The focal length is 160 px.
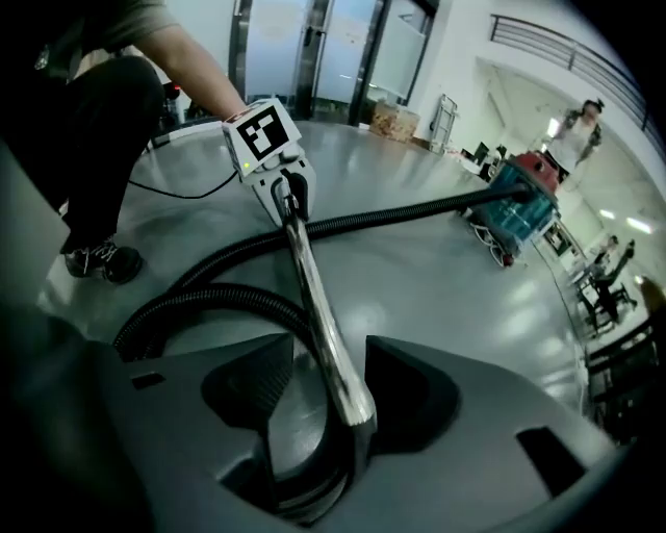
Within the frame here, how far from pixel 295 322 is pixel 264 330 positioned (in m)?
0.052

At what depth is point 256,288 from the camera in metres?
0.236

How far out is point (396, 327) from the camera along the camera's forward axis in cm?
25.5

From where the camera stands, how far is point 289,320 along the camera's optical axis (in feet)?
0.722

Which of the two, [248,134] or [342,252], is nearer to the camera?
[248,134]

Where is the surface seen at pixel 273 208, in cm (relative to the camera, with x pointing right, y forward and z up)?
(-9.5, 25.0, 8.7)

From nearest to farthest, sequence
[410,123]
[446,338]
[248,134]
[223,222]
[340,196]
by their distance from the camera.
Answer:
[248,134]
[446,338]
[223,222]
[340,196]
[410,123]

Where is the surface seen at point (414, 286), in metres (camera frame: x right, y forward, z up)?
(0.184, 0.315, -0.058)

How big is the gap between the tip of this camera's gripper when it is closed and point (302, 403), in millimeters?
156

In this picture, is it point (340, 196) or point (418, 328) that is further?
point (340, 196)

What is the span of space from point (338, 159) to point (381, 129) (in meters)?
1.861

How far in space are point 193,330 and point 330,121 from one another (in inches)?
102.08

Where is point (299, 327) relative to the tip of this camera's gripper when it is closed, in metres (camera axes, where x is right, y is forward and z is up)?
(-0.037, 0.109, -0.045)

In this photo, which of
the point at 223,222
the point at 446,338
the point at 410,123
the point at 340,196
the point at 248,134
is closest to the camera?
the point at 248,134

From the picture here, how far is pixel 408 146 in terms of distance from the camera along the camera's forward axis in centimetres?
177.2

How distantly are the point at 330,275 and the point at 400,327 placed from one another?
0.530 ft

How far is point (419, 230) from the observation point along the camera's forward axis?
1.482ft

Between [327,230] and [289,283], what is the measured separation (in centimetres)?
13.1

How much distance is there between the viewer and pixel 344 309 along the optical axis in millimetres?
263

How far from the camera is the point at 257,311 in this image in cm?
22.6

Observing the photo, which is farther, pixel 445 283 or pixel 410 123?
pixel 410 123

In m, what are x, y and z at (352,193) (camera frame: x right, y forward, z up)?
(0.079, 0.525, 0.235)

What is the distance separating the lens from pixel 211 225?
33.1cm

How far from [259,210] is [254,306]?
270 mm

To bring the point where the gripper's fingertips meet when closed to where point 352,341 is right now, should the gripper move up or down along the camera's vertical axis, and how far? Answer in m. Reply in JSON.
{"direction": "down", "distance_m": 0.077}

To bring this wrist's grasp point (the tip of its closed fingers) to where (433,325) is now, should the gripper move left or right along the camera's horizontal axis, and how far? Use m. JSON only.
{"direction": "right", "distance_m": 0.212}

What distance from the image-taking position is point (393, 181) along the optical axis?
26.91 inches
